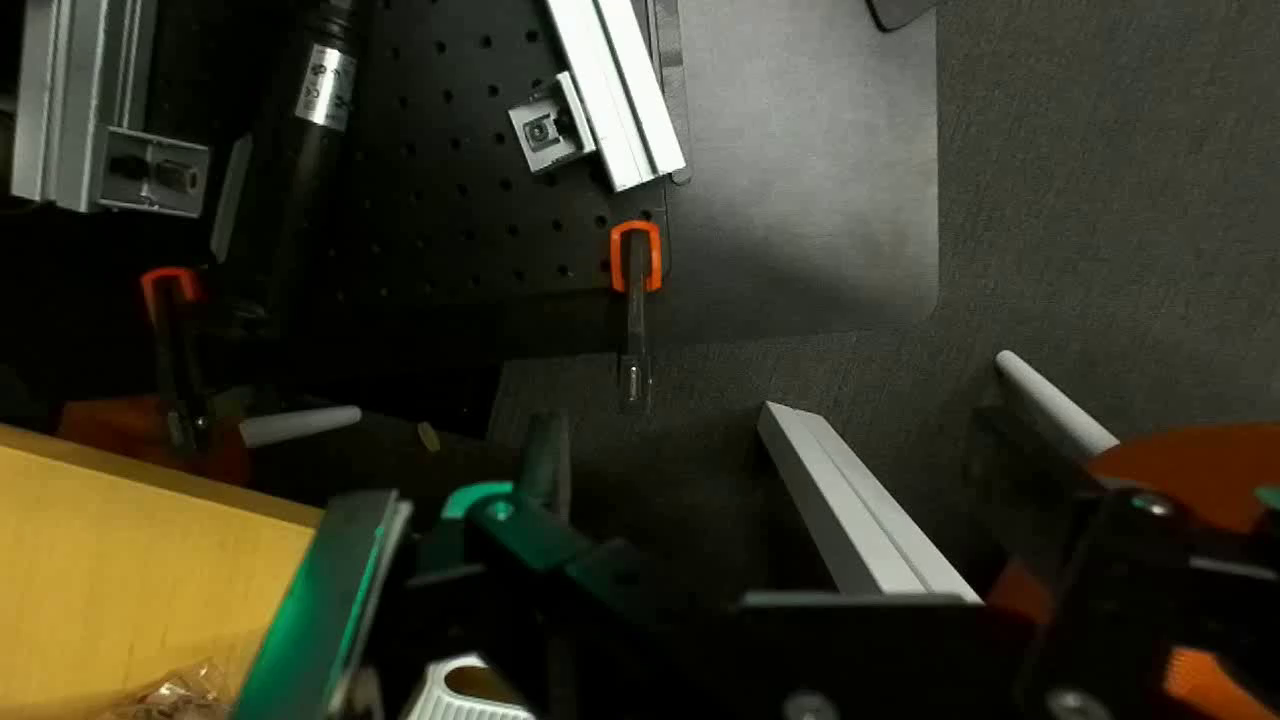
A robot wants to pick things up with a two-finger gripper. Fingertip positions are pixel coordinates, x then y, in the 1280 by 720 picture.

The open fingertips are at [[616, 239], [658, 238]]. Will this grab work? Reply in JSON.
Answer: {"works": false, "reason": "slips"}

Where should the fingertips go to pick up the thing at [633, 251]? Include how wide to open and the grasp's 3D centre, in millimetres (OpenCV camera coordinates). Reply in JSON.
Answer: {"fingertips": [[610, 311], [666, 312]], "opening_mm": 34, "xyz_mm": [0, -29, 435]}

